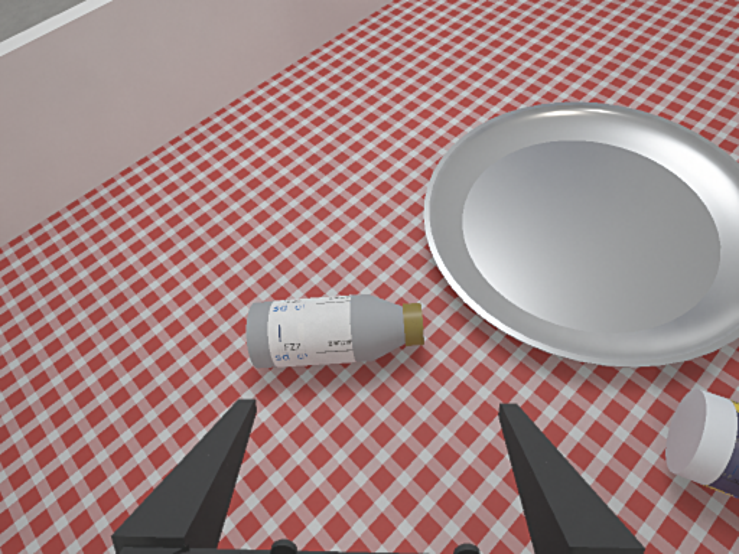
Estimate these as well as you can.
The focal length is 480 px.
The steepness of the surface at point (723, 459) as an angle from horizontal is 41°.
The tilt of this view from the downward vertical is 33°.
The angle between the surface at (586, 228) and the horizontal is 0°.
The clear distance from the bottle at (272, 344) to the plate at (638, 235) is 0.030 m.
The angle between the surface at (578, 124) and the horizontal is 26°.
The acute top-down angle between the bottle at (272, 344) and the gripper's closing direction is 3°.
